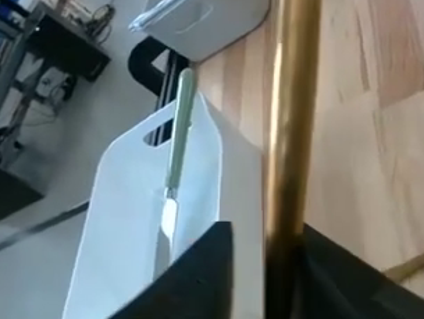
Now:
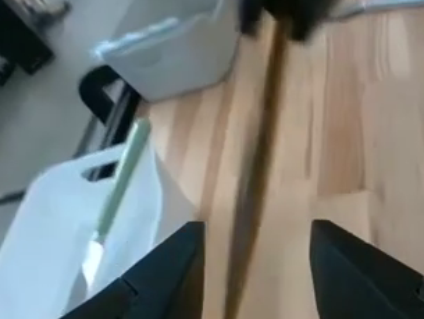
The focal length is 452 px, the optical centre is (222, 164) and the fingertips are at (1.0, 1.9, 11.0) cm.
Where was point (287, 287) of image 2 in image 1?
[363, 195]
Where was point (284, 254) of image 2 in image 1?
[353, 167]
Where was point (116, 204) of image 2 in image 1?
[179, 157]
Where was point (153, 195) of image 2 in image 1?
[214, 143]
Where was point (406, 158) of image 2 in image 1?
out of view
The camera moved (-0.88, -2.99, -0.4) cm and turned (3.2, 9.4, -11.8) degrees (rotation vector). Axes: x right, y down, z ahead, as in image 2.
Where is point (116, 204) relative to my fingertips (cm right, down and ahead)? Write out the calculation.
In image 1: (179, 157)
Lens distortion: small
Without the rotation = (179, 157) rotated by (-3.2, -9.4, 11.8) degrees = (103, 166)
Shift in y = 166 - 204 = -38 px
Pixels from centre = 166 - 164 = 2 px
Depth = (focal length * move down - pixels from centre * move ahead) / shift = (452 * (-2.99) - 2 * (-0.4)) / (-38) = (-1351.48 - (-0.8)) / (-38) = -1350.68 / (-38) = 35.5 cm
Right of the camera = (x - centre x) * depth / focal length = (116 - 222) * 35.5 / 452 = -8.3 cm
Down from the camera = (y - centre y) * depth / focal length = (204 - 164) * 35.5 / 452 = 3.1 cm
Offset = (right, down, depth) - fingertips = (-8.3, 3.1, 35.5) - (1.0, 1.9, 11.0) = (-9.3, 1.2, 24.5) cm
Between the fingers? no
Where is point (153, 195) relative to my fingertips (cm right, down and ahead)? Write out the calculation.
In image 1: (214, 143)
Lens distortion: small
Without the rotation = (214, 143) rotated by (-3.2, -9.4, 11.8) degrees = (141, 159)
Shift in y = 159 - 195 = -36 px
Pixels from centre = 159 - 164 = -5 px
Depth = (focal length * move down - pixels from centre * move ahead) / shift = (452 * (-2.99) - (-5) * (-0.4)) / (-36) = (-1351.48 - 2) / (-36) = -1353.48 / (-36) = 37.6 cm
Right of the camera = (x - centre x) * depth / focal length = (153 - 222) * 37.6 / 452 = -5.7 cm
Down from the camera = (y - centre y) * depth / focal length = (195 - 164) * 37.6 / 452 = 2.6 cm
Offset = (right, down, depth) - fingertips = (-5.7, 2.6, 37.6) - (1.0, 1.9, 11.0) = (-6.7, 0.7, 26.6) cm
Between the fingers? no
